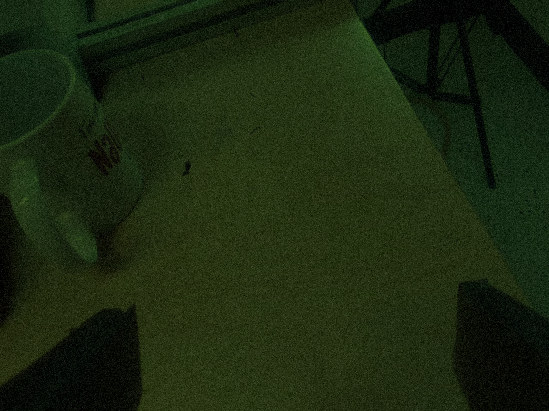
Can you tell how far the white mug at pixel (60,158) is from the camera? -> Close to 29.1 cm.
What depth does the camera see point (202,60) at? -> The camera is 43.0 cm from point (202,60).
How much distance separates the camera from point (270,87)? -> Its depth is about 39.7 cm.
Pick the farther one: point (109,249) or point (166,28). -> Looks like point (166,28).
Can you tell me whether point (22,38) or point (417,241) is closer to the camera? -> Going with point (417,241).
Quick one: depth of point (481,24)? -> Depth: 146.0 cm.
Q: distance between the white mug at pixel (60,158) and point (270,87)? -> Close to 16.8 cm.
